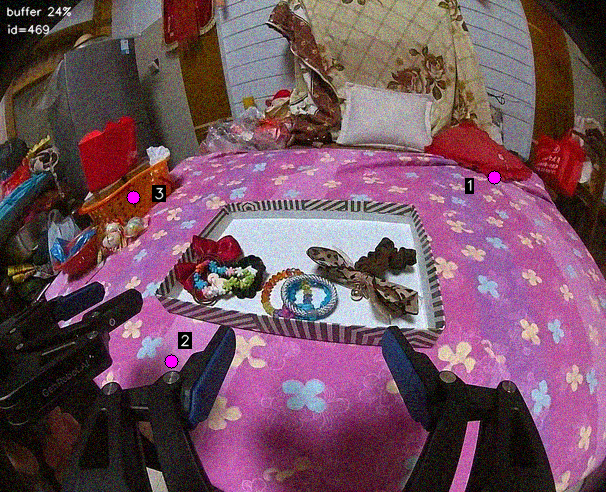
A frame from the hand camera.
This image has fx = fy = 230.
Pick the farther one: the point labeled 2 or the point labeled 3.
the point labeled 3
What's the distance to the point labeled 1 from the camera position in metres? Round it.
about 0.51m
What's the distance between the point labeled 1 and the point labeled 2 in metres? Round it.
about 0.89m
